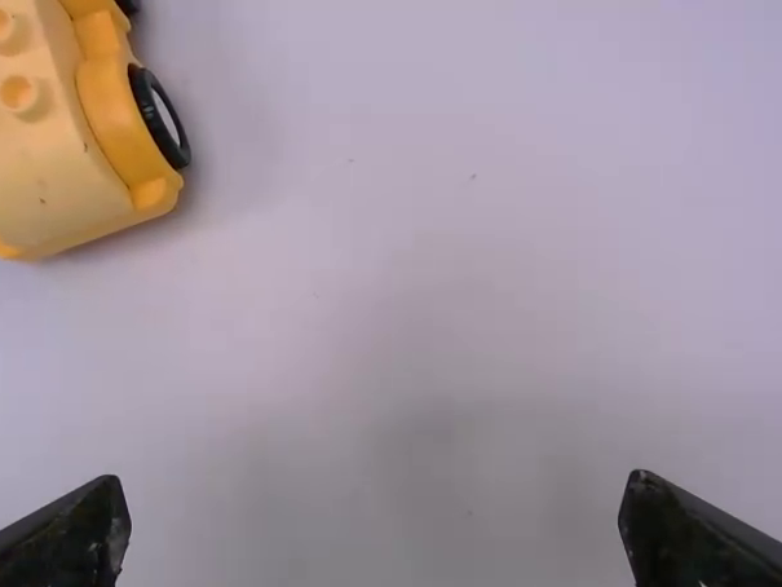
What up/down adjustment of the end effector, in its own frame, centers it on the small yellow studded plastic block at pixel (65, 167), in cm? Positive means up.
5.3
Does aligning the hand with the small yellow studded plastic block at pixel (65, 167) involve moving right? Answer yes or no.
no
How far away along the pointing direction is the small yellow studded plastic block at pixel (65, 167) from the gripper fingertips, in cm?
4.8
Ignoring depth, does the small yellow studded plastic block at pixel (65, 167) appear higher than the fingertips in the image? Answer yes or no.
yes
